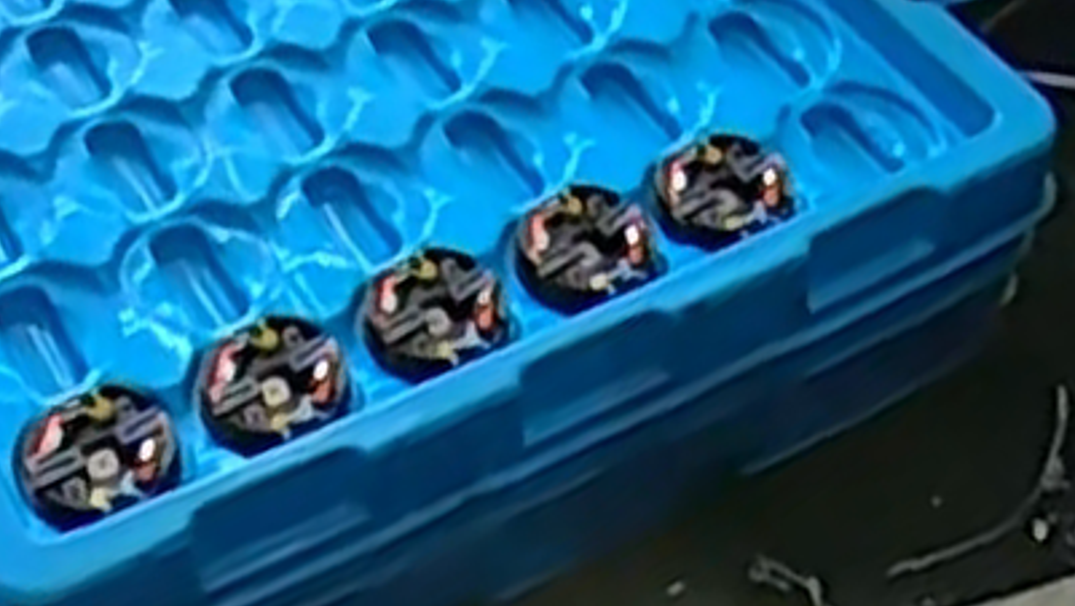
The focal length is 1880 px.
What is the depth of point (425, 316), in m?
0.408
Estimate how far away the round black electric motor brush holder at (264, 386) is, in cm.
40.0
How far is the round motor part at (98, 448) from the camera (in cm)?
38.6
